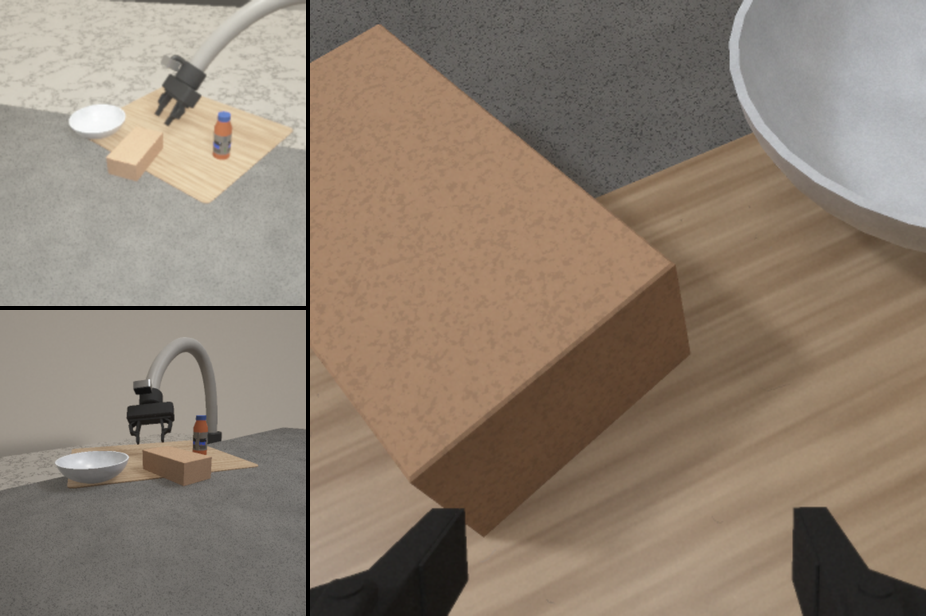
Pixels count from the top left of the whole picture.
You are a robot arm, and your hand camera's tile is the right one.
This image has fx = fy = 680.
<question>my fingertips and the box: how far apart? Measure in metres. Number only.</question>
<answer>0.087</answer>
